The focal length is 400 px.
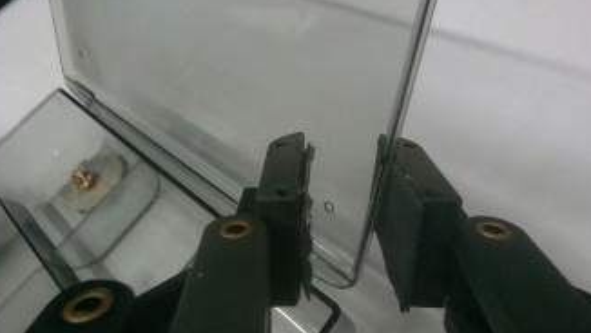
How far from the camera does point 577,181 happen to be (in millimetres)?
149

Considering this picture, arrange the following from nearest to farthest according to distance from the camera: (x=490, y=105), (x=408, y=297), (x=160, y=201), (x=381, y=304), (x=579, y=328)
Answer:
(x=579, y=328) → (x=408, y=297) → (x=381, y=304) → (x=490, y=105) → (x=160, y=201)

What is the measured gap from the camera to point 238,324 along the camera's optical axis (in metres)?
0.052

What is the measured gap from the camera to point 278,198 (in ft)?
0.253

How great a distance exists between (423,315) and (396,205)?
0.075 metres

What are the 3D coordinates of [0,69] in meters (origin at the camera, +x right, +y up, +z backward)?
(-0.238, 0.079, -0.317)

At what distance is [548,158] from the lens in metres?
0.156

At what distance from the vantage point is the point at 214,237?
7.0 centimetres

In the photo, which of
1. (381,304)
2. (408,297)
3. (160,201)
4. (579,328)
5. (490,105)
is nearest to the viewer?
(579,328)

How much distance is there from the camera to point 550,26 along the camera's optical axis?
0.612 ft

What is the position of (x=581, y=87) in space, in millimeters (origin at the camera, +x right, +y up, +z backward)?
(124, 34, -167)

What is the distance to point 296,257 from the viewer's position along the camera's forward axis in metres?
0.079

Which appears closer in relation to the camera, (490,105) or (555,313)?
(555,313)

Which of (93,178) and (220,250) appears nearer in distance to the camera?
(220,250)

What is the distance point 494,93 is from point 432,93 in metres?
0.027

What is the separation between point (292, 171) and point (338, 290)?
0.275 feet

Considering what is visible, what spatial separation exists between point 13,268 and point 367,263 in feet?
0.596

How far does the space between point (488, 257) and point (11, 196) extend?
22.9 centimetres

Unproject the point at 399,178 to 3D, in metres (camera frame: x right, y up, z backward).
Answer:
(0.023, -0.003, -0.087)

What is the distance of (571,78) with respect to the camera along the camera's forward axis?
170 mm

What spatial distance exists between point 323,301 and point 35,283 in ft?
0.542

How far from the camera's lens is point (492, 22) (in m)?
0.198

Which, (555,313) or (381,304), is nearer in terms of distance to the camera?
(555,313)
